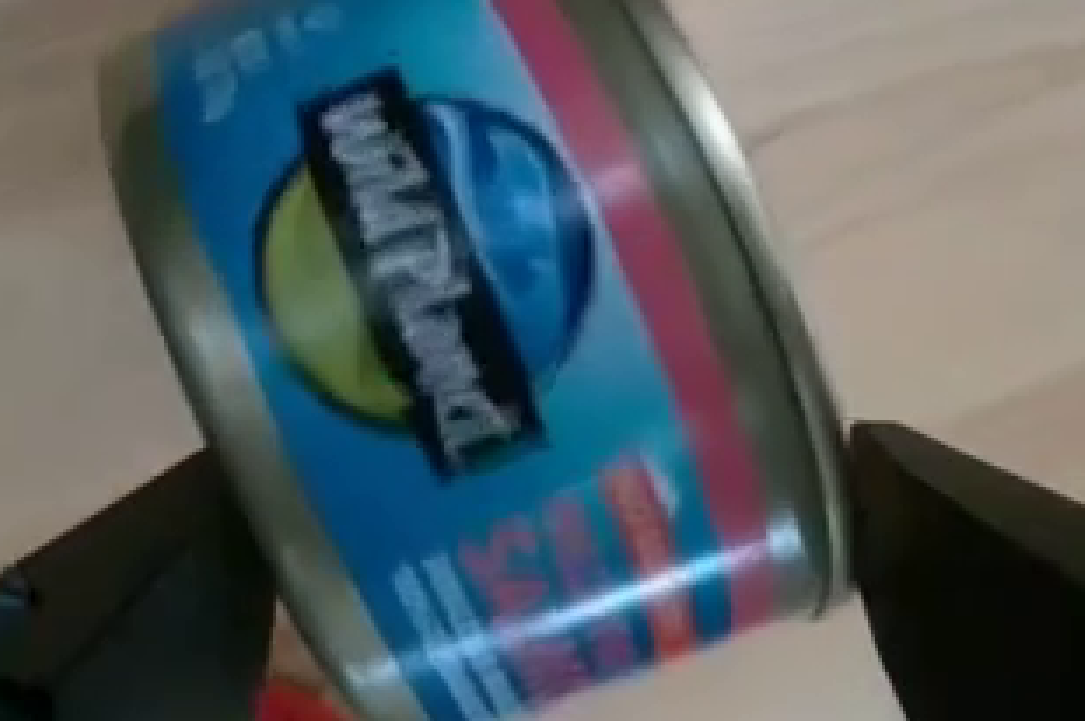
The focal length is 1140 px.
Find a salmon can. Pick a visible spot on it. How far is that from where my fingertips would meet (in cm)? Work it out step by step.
Where the fingertips would meet: pixel (545, 490), depth ≈ 10.9 cm
Salmon can: pixel (470, 292), depth ≈ 8.0 cm
Ahead = object depth - fingertip depth = 8.0 - 10.9 = -2.9 cm
Right of the fingertips ≈ -0.8 cm
Down from the fingertips ≈ -1.9 cm
Distance = sqrt(ahead^2 + right^2 + down^2) = sqrt((-2.9)^2 + (-0.8)^2 + (-1.9)^2) = 3.6 cm
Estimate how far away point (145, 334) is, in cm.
16.1
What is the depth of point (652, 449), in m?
0.08
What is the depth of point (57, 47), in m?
0.14
